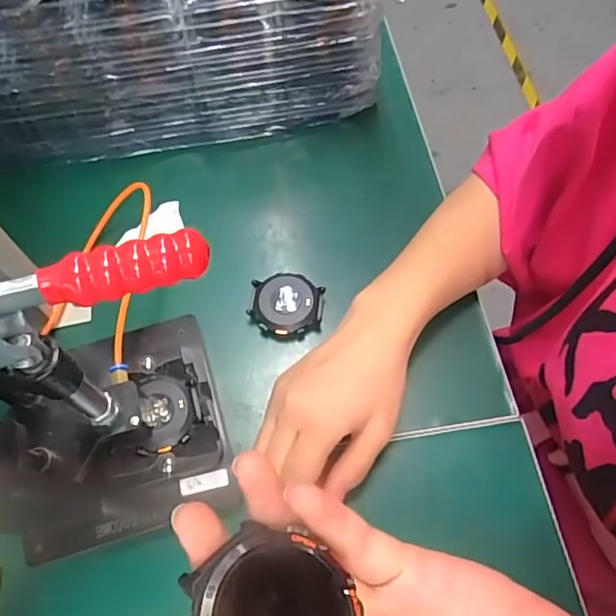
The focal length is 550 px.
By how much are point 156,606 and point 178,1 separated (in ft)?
1.30

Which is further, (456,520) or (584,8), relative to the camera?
(584,8)

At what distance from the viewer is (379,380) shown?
347 millimetres

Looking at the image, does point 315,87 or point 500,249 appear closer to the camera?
point 500,249

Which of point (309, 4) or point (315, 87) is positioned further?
point (315, 87)

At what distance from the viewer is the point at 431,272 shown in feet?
1.24

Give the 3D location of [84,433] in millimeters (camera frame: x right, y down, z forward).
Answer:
(-131, 74, 320)

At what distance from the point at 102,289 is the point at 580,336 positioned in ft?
0.88

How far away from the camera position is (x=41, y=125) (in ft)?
1.47

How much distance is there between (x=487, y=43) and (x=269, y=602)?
5.505ft

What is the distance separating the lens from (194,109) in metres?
0.46

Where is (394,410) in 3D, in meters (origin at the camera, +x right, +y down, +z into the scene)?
(0.053, 0.064, 0.346)

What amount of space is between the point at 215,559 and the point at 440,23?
1.73m

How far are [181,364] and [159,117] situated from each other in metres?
0.22

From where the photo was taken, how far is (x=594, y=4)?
5.348ft

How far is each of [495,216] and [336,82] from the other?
17.8 cm

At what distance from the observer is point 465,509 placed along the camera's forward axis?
1.157ft

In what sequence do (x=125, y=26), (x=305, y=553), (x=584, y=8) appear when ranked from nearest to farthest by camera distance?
(x=305, y=553)
(x=125, y=26)
(x=584, y=8)

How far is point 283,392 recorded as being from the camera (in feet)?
1.12

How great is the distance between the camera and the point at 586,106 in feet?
0.99

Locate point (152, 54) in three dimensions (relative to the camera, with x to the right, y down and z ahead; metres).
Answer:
(-0.117, -0.189, 0.410)

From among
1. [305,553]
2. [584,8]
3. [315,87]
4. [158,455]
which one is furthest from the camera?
[584,8]

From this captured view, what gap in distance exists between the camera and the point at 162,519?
342 mm
